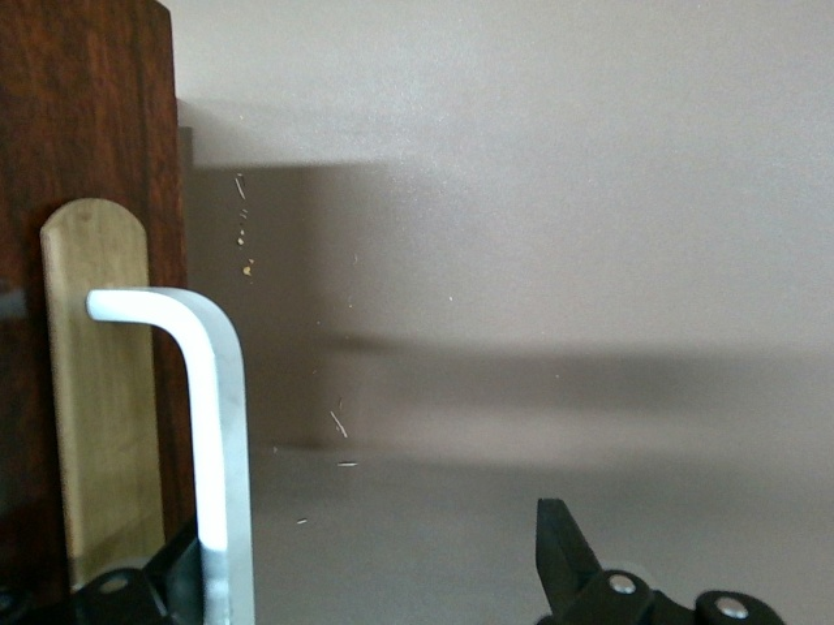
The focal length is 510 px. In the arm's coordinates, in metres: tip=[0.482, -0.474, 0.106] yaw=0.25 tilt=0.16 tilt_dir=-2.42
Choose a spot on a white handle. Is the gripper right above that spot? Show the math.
White handle: at (203, 332)
Where the gripper would land: (432, 396)
Gap right in the image ≈ -0.031 m
Gap up in the image ≈ 0.067 m
Image right, in the arm's axes = (cos(yaw), sin(yaw)) = (cos(0.25), sin(0.25)) = (0.969, 0.247)
Image up, in the arm's axes = (-sin(yaw), cos(yaw)) = (-0.247, 0.969)
Move = gap right · image right + gap up · image up = -0.031 · (0.969, 0.247) + 0.067 · (-0.247, 0.969) = (-0.047, 0.057) m
Goal = tip + move = (0.482, -0.474) + (-0.047, 0.057) = (0.435, -0.417) m
Length of the move = √((-0.047)² + 0.057²) = 0.074 m
Lined up (within 0.02 m)? 0.074 ≥ 0.02, so no
